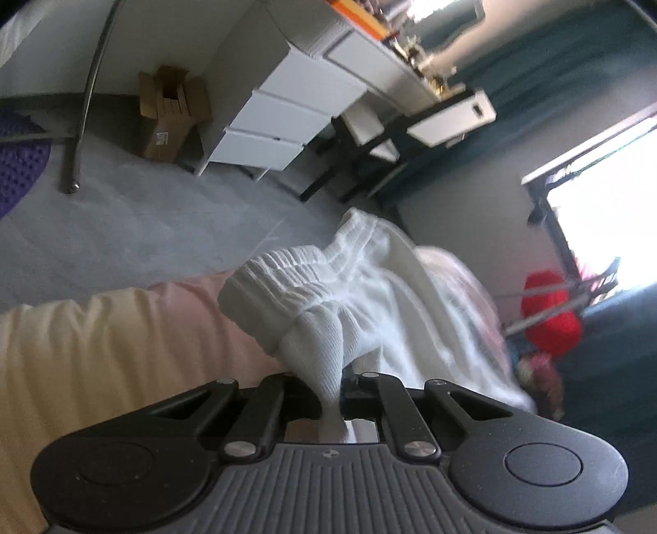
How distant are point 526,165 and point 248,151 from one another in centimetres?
174.2

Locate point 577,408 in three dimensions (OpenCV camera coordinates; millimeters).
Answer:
(1506, 772, 1311)

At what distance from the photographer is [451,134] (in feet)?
4.112

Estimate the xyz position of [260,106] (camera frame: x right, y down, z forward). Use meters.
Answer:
(-0.240, -0.574, 0.854)

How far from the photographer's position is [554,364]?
1.433 meters

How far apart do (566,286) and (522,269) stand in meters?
0.609

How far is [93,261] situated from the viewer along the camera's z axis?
683 mm

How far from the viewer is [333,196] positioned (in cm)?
170.0

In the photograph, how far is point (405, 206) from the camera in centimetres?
214.8

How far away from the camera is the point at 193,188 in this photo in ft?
3.434

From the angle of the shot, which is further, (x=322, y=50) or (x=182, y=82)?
(x=182, y=82)

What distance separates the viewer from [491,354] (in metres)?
0.582

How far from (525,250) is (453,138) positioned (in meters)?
0.868

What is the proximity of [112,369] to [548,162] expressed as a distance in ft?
7.455

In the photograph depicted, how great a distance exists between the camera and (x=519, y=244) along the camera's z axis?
5.471 feet

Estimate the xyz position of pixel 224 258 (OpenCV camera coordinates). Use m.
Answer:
(-0.389, -0.090, 1.038)

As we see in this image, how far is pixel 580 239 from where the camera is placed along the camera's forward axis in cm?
146.7

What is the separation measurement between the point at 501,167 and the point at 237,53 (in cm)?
174.8

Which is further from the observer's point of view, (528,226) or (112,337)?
(528,226)

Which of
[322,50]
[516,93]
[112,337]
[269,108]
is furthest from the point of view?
[516,93]

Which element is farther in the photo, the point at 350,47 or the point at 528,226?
the point at 528,226

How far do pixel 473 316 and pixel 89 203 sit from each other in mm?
1119

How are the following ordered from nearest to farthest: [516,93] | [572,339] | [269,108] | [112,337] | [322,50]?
[112,337] → [322,50] → [269,108] → [572,339] → [516,93]
